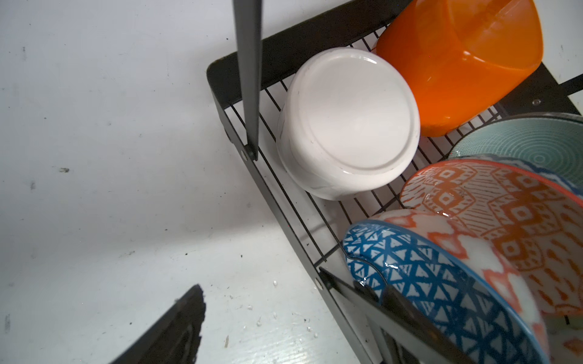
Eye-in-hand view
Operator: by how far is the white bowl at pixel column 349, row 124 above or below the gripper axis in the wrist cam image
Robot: Up: 5.5 cm.
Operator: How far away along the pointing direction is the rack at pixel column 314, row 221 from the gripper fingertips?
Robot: 9.9 cm.
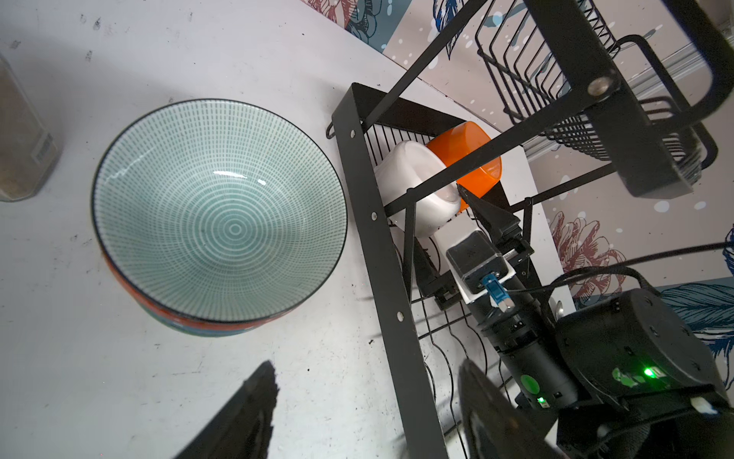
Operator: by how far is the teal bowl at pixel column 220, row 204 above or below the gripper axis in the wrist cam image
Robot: Up: 2.4 cm.
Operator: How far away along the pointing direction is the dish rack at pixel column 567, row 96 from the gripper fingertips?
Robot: 9.2 cm.
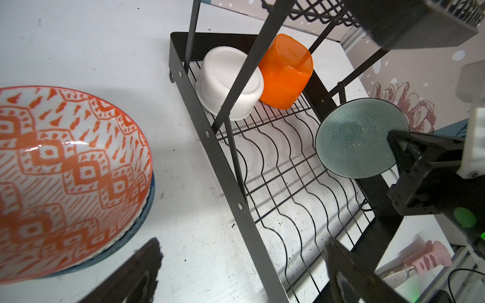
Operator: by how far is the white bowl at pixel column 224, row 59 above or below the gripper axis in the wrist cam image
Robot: Up: 8.4 cm.
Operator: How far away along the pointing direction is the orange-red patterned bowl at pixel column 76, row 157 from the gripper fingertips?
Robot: 7.4 cm.
